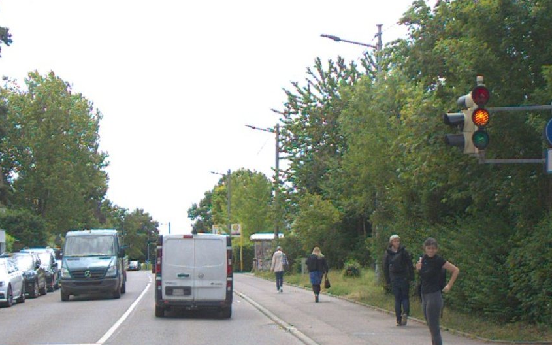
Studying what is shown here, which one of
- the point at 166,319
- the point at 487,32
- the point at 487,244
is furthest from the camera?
the point at 166,319

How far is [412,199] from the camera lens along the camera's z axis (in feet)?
90.7

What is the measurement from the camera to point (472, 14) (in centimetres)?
1844

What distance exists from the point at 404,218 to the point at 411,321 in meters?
6.60

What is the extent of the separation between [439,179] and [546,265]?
5.77 meters

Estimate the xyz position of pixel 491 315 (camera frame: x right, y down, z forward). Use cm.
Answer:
(440, 280, 2158)

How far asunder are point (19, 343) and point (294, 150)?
48.6m

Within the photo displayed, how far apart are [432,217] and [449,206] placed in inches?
29.3

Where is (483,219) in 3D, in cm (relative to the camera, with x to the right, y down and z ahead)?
(429, 93, 2198)

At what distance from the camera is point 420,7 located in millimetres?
22932

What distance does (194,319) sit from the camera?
24.2m

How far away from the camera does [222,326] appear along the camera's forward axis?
2210 centimetres

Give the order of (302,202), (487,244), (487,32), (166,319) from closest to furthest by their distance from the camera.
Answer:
(487,32) → (487,244) → (166,319) → (302,202)

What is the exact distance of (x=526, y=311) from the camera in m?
19.9

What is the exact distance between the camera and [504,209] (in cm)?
2429

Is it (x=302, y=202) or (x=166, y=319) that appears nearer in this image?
(x=166, y=319)

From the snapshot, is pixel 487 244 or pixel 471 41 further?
pixel 487 244

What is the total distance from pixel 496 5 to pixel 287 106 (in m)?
47.5

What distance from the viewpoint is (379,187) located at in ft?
105

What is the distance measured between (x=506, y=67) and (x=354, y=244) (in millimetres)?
40682

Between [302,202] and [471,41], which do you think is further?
[302,202]

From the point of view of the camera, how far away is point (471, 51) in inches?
709

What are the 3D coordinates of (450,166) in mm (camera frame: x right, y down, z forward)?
(3543, -97, 21667)
